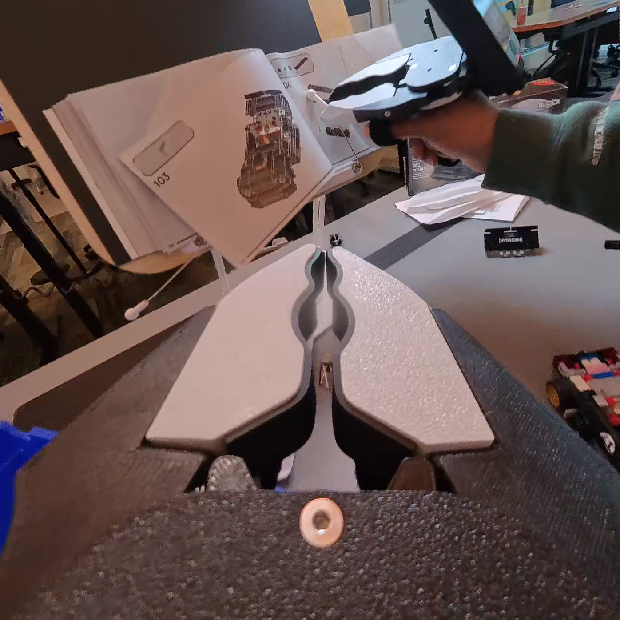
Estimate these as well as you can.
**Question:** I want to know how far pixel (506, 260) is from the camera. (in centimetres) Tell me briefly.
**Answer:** Pixel (506, 260) is at a depth of 45.1 cm.

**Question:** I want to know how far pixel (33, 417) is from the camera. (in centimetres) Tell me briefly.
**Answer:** Pixel (33, 417) is at a depth of 43.7 cm.

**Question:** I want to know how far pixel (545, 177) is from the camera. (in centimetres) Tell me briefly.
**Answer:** Pixel (545, 177) is at a depth of 28.2 cm.

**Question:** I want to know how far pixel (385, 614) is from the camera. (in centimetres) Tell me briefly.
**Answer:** Pixel (385, 614) is at a depth of 4.5 cm.

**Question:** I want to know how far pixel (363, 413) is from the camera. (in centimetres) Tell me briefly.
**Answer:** Pixel (363, 413) is at a depth of 7.0 cm.

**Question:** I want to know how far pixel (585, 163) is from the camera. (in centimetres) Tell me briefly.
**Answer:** Pixel (585, 163) is at a depth of 26.2 cm.

